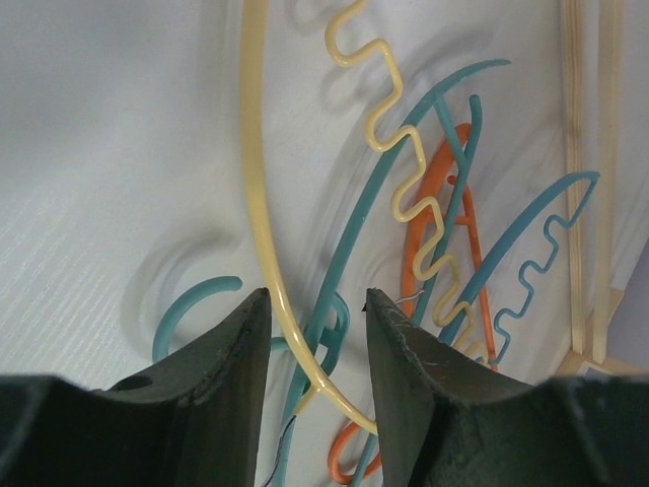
The point at <239, 296> from the point at <81, 445>, distance?
[a] 30.6 cm
[b] 18.2 cm
-> b
Could you estimate how far the point at <466, 22> is from the camera?
[a] 11.8 cm
[b] 28.0 cm
[c] 18.2 cm
[d] 7.7 cm
-> b
What's the camera's distance to the point at <606, 322>?
[a] 41.0 cm
[b] 28.9 cm
[c] 20.4 cm
[d] 58.2 cm
-> d
